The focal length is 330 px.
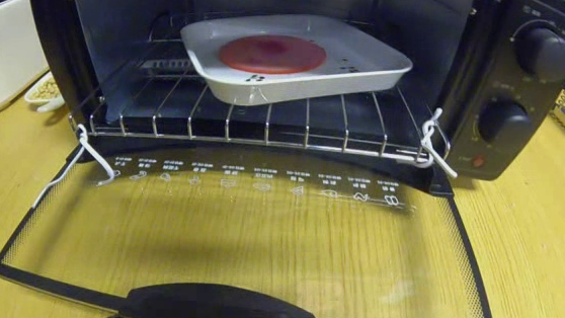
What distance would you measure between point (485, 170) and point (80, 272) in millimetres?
296

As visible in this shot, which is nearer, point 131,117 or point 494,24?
point 494,24

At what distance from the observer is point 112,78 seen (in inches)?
9.28

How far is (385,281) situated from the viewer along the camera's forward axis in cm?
17.9

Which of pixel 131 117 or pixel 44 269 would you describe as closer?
pixel 44 269

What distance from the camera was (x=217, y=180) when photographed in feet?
0.773

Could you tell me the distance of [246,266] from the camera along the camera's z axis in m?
0.182

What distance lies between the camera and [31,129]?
11.64 inches

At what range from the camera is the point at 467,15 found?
15.4 centimetres

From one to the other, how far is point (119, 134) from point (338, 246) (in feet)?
0.594

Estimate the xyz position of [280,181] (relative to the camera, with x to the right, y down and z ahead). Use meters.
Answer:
(-0.001, 0.019, 0.239)

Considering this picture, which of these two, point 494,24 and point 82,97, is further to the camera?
point 82,97

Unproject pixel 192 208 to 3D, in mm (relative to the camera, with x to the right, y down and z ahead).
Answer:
(-60, 37, 215)

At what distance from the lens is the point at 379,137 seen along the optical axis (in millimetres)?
221

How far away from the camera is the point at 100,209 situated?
0.209 m

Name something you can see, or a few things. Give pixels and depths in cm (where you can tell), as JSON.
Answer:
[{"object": "pale wooden tabletop", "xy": [564, 255]}, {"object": "black toaster oven", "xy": [311, 48]}, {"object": "oven rack", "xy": [261, 120], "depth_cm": 23.0}, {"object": "door handle", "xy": [221, 315]}, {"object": "lowered door", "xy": [241, 235], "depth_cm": 20.1}]

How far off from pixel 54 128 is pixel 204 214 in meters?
0.225

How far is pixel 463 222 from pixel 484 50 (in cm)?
14.4
